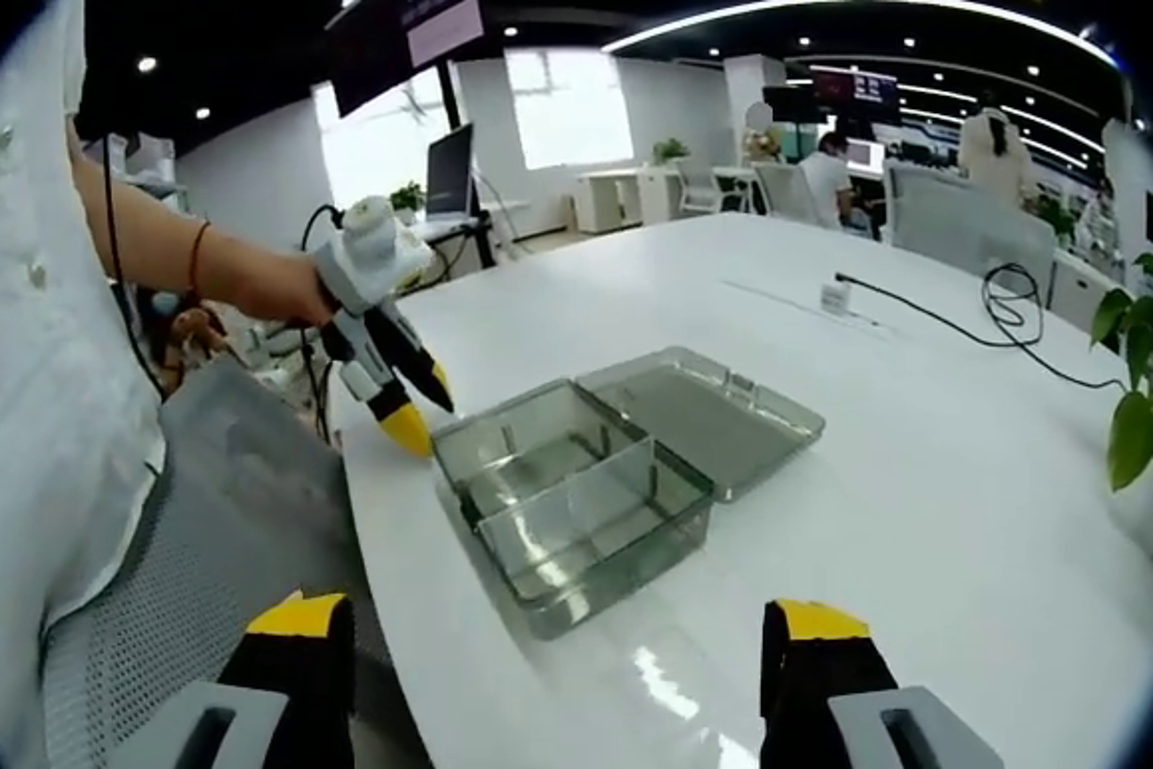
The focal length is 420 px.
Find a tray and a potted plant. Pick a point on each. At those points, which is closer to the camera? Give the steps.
Tray: pixel (582, 509), depth ≈ 24.1 cm
Potted plant: pixel (409, 200), depth ≈ 294.3 cm
Depths: 24.1 < 294.3
Answer: tray
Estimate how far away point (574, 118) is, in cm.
450.3
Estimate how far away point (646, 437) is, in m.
0.261
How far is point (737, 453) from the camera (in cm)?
25.7
